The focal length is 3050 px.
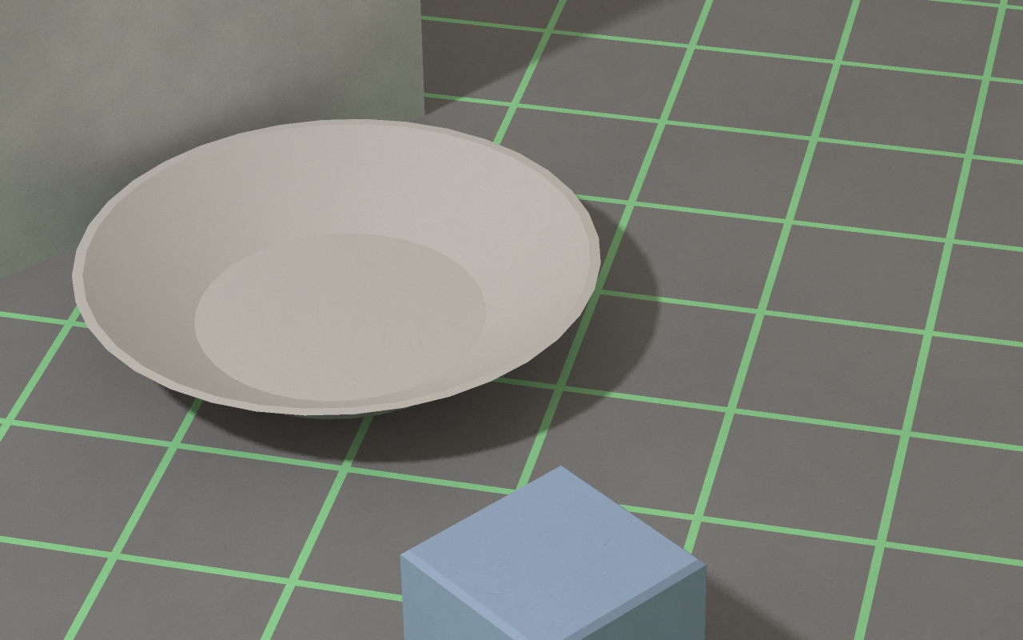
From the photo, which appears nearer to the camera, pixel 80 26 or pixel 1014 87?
pixel 80 26

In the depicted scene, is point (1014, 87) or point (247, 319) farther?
point (1014, 87)

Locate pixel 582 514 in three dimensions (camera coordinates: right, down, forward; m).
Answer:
(0.017, 0.046, 0.726)

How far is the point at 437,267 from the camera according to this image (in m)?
0.896

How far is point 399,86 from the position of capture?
3.154ft

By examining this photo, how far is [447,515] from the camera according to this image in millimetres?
808

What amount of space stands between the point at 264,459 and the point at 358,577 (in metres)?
0.057

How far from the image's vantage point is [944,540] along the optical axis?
2.612ft

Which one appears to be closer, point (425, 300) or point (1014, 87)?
point (425, 300)

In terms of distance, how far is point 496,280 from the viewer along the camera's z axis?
0.886m

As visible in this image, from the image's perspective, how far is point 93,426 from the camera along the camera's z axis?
0.842 m

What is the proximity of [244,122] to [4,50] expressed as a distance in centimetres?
9.2

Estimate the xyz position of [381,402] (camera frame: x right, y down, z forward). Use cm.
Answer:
(-3.5, 2.3, 83.3)

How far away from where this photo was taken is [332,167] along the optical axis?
920 millimetres

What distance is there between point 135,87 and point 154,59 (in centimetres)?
1.0

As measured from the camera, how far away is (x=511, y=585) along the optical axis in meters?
0.705

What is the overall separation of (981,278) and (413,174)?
17.2cm

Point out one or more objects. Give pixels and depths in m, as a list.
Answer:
- plate (336, 267): 0.897 m
